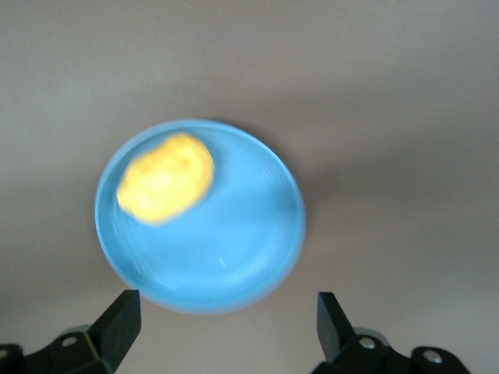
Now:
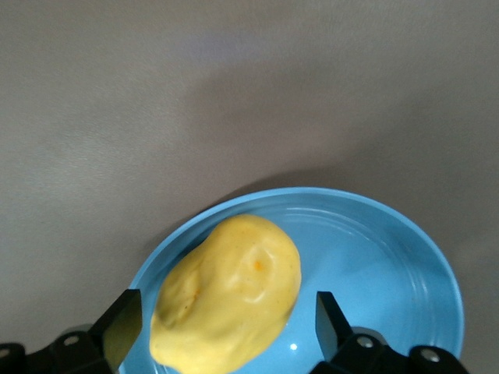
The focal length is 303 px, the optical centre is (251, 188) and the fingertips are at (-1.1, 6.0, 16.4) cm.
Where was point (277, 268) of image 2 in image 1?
[196, 164]
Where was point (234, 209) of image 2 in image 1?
[181, 130]
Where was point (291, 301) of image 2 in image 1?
[202, 185]
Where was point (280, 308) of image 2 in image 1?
[195, 185]
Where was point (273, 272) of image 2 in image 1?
[193, 165]
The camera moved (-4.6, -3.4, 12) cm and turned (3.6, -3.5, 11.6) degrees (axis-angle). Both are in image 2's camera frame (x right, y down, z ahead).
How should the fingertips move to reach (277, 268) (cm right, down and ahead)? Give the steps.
Same point in image 1: (196, 164)
Lens distortion: small
Without the rotation = (196, 164) rotated by (-3.6, 3.5, -11.6) degrees = (213, 193)
Disparity in y = 193 - 268 = -75 px
Pixels from centre = 193 - 188 = 5 px
Depth = (focal length * move down - pixels from centre * move ahead) / disparity = (303 * (-3.4) - 5 * 12) / (-75) = (-1030.2 - 60) / (-75) = -1090.2 / (-75) = 14.5 cm
Right of the camera = (x - centre x) * depth / focal length = (277 - 251) * 14.5 / 303 = 1.2 cm
Down from the camera = (y - centre y) * depth / focal length = (268 - 188) * 14.5 / 303 = 3.8 cm
From the fingertips = (right, down, depth) - fingertips = (1.2, 3.8, 14.5) - (-1.1, 6.0, 16.4) = (2.3, -2.2, -1.9) cm
Would the fingertips close on that exact spot? no
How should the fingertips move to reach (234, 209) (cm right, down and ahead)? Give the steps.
Same point in image 1: (181, 130)
Lens distortion: small
Without the rotation = (181, 130) rotated by (-3.6, 3.5, -11.6) degrees = (193, 163)
Disparity in y = 163 - 209 = -46 px
Pixels from centre = 163 - 188 = -25 px
Depth = (focal length * move down - pixels from centre * move ahead) / disparity = (303 * (-3.4) - (-25) * 12) / (-46) = (-1030.2 - (-300)) / (-46) = -730.2 / (-46) = 15.9 cm
Right of the camera = (x - centre x) * depth / focal length = (234 - 251) * 15.9 / 303 = -0.9 cm
Down from the camera = (y - centre y) * depth / focal length = (209 - 188) * 15.9 / 303 = 1.1 cm
From the fingertips = (right, down, depth) - fingertips = (-0.9, 1.1, 15.9) - (-1.1, 6.0, 16.4) = (0.2, -4.9, -0.5) cm
Would the fingertips close on that exact spot? no
